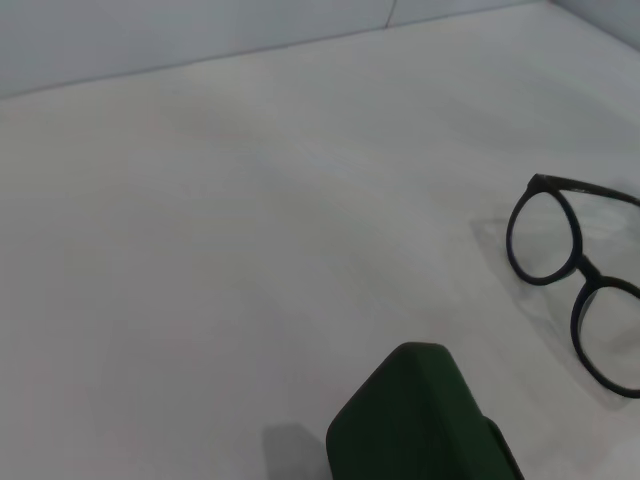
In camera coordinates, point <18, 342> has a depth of 0.285 metres.
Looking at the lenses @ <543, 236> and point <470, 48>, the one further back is point <470, 48>.
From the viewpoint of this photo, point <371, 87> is 0.525 metres away.
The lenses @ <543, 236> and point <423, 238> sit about 0.098 metres from each other.
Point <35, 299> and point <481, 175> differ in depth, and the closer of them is point <35, 299>.
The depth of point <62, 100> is 0.405 metres.
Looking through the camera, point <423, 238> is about 0.400 metres away.
